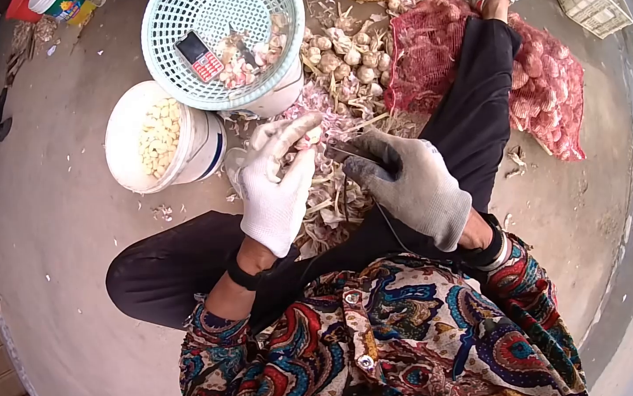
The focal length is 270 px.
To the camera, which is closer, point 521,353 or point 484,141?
point 521,353

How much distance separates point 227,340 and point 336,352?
6.87 inches

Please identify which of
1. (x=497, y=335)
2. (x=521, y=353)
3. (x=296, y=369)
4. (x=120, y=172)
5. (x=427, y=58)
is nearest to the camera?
(x=521, y=353)

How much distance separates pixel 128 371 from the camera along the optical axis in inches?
33.92

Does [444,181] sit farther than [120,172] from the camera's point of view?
No

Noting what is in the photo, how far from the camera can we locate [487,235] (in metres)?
0.237

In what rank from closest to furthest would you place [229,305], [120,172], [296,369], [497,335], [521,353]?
[521,353], [497,335], [296,369], [229,305], [120,172]

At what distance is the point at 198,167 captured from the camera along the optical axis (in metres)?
0.647

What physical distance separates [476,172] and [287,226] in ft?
1.246

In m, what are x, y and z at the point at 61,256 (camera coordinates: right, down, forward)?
(-1.262, 0.286, 0.865)

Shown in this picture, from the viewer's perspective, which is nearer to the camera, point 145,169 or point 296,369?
point 296,369

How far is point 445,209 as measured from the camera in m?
0.231

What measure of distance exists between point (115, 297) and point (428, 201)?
0.472 m

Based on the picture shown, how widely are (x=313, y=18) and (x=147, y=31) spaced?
50.1cm

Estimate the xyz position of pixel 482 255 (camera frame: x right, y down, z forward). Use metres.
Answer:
(0.179, 0.060, 0.246)

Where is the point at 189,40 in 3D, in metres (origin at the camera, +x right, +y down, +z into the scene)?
(-0.273, -0.349, 0.471)

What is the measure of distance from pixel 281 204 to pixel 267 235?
36 millimetres

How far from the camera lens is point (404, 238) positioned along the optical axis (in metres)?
0.444

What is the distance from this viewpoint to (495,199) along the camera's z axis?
2.251 ft

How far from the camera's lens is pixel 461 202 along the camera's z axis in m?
0.233

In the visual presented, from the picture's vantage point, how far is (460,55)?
21.27 inches

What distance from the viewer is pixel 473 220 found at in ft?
0.779

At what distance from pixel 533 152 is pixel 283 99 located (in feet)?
2.612
